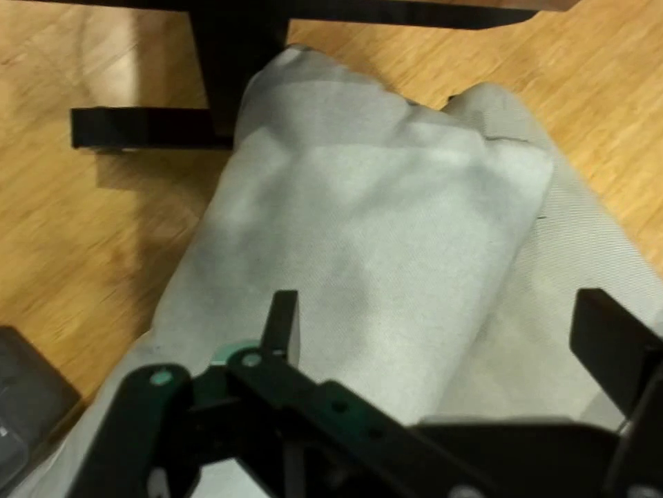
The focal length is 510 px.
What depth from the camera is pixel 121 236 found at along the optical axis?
1106 millimetres

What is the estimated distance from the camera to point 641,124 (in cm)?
123.1

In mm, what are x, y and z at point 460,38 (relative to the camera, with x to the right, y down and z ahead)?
(299, -488, 1172)

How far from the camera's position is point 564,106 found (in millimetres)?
1202

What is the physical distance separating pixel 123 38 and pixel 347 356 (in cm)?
97.7

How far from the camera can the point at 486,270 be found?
0.50 m

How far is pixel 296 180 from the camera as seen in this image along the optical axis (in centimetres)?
47.6

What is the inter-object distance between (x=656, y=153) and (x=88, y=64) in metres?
1.34

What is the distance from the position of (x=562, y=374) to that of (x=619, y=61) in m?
0.89

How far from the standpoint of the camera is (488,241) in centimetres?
50.0

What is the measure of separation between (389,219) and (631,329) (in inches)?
13.90

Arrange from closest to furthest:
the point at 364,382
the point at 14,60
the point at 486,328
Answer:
the point at 364,382 < the point at 486,328 < the point at 14,60

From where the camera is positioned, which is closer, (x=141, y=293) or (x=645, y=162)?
(x=141, y=293)

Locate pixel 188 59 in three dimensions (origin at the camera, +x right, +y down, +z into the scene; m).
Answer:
(-0.315, -0.418, 1.124)

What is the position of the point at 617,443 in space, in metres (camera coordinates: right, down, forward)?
(0.050, 0.034, 0.088)

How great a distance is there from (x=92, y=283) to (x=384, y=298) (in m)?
0.84

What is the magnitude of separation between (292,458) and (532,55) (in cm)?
130.0

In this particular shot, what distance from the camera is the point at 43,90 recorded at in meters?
1.09

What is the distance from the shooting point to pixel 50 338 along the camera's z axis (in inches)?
42.27

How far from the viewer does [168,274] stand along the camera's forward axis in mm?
1113

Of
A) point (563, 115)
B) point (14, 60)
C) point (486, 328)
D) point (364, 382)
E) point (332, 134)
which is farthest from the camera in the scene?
point (563, 115)

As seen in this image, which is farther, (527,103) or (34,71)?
(527,103)

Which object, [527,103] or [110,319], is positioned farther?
[527,103]
